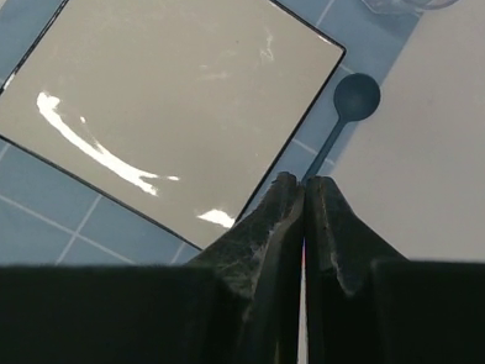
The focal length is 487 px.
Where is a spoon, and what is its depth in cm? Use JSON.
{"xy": [355, 97], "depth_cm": 44.2}
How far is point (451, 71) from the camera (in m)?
0.480
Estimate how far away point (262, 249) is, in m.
0.086
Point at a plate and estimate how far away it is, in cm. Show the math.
Location: (168, 75)
Edges: (56, 13), (273, 164)
Span in pixels = sqrt((273 - 56)**2 + (164 - 13)**2) = 264 px
Actual span ~ 21.4 cm
Distance from the camera = focal length * actual span / span in pixels = 487 * 21.4 / 264 = 39.5 cm
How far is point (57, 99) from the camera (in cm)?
38.2
